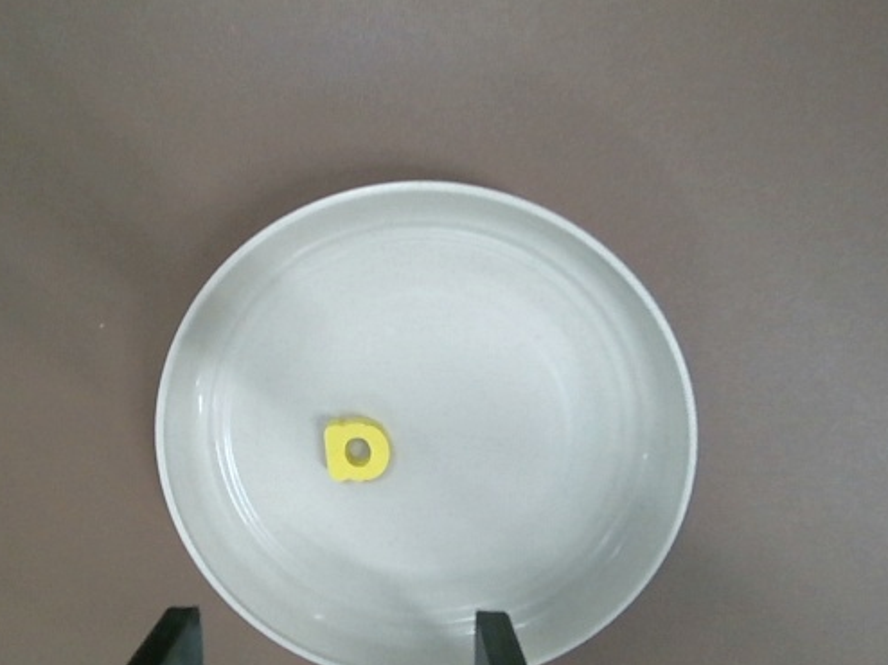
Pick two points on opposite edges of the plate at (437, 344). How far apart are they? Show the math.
True span ≈ 19.8 cm
Edges: (157, 433), (694, 433)
Span in pixels = 694 - 157 = 537 px
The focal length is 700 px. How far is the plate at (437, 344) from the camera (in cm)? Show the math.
Distance from the camera = focal length · true span / span in pixels = 700 · 19.8 / 537 = 25.8 cm
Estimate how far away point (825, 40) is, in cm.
23.1
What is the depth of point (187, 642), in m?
0.148
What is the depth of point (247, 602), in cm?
28.6
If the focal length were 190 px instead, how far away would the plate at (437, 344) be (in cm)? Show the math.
Distance from the camera = focal length · true span / span in pixels = 190 · 19.8 / 537 = 7.0 cm
